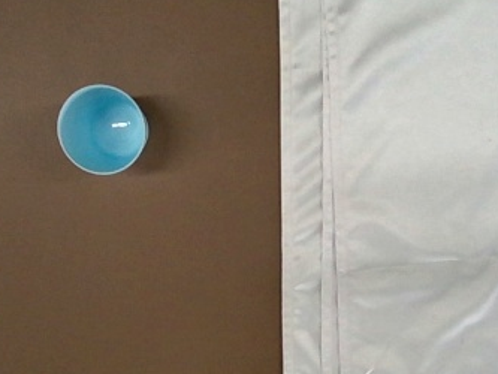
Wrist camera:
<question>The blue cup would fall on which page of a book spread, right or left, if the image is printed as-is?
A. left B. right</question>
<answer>A. left</answer>
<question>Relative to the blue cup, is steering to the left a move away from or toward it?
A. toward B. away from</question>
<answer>A. toward</answer>
